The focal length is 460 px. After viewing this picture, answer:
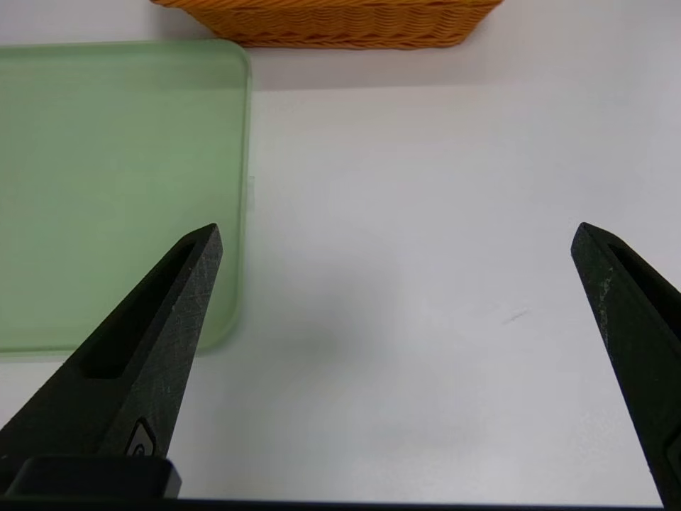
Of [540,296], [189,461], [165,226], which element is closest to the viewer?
[189,461]

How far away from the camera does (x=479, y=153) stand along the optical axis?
37.1 cm

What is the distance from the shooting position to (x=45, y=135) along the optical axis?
39.0cm

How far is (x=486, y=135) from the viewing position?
0.376 meters

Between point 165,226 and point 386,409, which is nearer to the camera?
point 386,409

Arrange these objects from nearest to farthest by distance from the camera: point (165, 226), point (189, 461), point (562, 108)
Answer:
point (189, 461) < point (165, 226) < point (562, 108)

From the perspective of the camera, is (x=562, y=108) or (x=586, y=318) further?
(x=562, y=108)

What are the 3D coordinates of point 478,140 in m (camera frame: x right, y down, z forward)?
(0.114, -0.095, 0.375)

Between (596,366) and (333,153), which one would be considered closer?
(596,366)

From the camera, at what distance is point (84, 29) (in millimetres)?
428

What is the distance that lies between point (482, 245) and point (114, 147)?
0.306 meters

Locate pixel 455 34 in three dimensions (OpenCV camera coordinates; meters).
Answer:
(0.098, -0.187, 0.386)

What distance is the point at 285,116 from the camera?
0.389m

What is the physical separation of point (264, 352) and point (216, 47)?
26.7cm

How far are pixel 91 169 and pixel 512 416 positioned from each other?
0.371m

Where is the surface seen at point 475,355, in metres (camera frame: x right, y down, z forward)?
(0.095, 0.070, 0.319)

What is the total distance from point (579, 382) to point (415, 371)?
4.48 inches

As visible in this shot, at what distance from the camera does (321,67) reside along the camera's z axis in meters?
0.405

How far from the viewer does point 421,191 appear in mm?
362

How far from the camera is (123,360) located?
0.269 feet

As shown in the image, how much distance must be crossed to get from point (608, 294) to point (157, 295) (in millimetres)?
97

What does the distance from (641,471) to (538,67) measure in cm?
32.4

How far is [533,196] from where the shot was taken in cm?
35.6
